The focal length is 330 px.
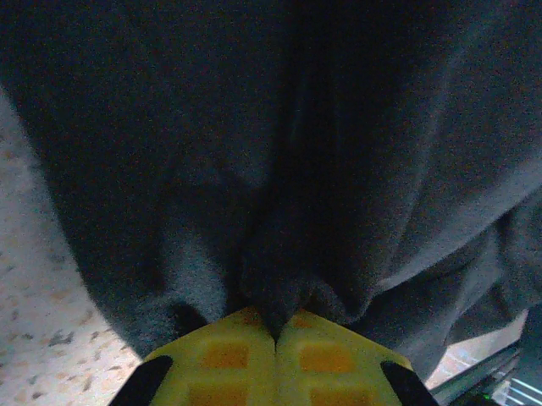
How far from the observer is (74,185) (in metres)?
0.08

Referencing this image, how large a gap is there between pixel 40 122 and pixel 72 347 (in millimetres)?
60

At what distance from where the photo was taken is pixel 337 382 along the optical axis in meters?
0.06

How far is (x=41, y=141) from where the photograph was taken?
7.1 cm

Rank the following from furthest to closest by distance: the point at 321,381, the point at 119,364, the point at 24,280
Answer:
the point at 119,364, the point at 24,280, the point at 321,381

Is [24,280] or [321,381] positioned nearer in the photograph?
[321,381]

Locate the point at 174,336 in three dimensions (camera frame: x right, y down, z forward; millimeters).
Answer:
(-28, 39, 95)

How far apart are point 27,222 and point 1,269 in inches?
0.47

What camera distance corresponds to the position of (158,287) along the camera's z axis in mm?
89

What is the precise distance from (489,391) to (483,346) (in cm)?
15.3

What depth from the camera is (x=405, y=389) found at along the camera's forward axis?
2.12 inches

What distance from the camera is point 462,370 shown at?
1.256ft

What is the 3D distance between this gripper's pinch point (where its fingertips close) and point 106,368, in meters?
0.05

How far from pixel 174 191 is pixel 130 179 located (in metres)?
0.01

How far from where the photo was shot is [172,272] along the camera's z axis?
0.09 m

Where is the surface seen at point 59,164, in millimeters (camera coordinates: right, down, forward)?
(-48, -9, 74)

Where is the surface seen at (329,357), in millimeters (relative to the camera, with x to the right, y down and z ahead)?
(13, 34, 71)

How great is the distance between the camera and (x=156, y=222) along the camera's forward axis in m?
0.08

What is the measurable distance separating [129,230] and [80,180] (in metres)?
0.02

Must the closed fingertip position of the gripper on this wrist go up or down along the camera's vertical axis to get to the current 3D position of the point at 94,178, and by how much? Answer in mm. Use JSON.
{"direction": "up", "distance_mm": 40}

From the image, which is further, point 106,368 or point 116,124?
point 106,368

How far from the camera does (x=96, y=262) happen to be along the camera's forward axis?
0.09 metres

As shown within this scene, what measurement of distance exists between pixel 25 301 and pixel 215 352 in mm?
49

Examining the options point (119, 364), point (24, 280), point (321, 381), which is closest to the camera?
point (321, 381)

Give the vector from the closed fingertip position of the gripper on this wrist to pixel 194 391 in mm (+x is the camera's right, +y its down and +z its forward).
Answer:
(-15, 0, -35)

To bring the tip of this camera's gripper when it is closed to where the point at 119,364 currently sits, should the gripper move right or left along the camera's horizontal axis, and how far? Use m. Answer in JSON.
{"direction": "left", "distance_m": 0.047}
